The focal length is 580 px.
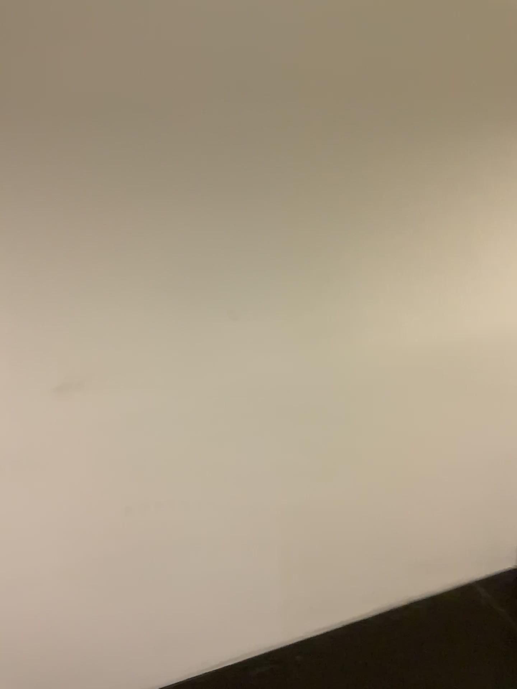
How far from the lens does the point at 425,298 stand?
150 centimetres

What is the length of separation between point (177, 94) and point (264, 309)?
50 cm

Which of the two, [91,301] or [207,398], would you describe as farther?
[207,398]

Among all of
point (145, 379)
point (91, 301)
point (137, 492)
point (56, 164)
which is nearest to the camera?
point (56, 164)

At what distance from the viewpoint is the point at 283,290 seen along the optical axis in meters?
1.37

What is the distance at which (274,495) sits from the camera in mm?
1547

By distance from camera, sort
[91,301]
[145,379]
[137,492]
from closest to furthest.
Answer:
[91,301] < [145,379] < [137,492]

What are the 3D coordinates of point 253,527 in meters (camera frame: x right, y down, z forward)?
(-0.01, 0.52, 1.56)

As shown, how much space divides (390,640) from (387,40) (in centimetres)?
163

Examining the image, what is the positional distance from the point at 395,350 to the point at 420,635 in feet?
2.94

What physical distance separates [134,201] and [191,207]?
0.39 ft

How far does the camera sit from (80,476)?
4.38 ft

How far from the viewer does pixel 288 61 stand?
3.93ft

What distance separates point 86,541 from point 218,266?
0.74 m

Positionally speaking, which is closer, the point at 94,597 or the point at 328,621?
the point at 94,597

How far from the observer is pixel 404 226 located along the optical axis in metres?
1.43

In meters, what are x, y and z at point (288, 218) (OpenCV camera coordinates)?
(0.07, -0.27, 1.31)

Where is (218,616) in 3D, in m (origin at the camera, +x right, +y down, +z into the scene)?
(-0.11, 0.79, 1.62)

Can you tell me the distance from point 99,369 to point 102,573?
553 mm

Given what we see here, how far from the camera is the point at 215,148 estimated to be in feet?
3.93

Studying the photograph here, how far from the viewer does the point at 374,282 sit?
4.79 ft

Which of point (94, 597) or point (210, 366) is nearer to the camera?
point (210, 366)

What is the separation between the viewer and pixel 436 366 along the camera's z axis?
5.19 feet
